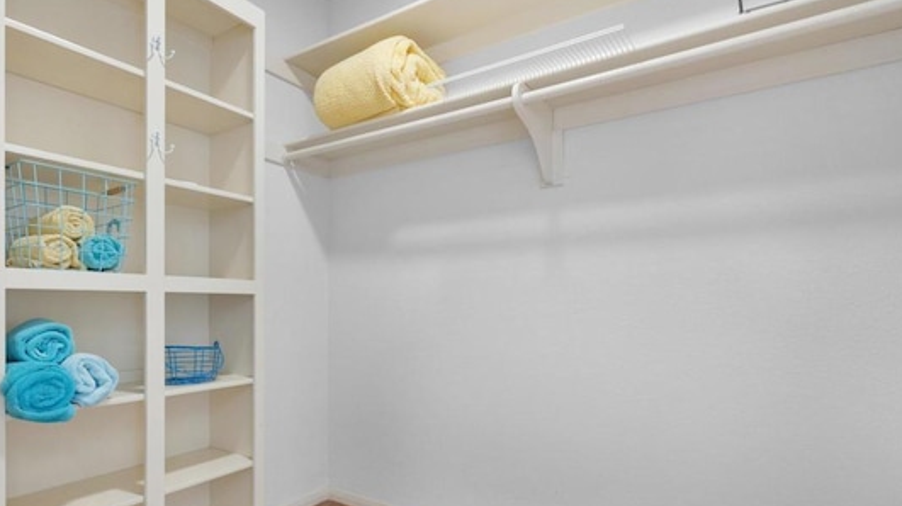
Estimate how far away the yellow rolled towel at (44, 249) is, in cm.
139.6
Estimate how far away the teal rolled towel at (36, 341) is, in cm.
138.1
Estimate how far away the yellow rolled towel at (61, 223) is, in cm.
143.8
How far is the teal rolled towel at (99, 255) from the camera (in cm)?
148.8
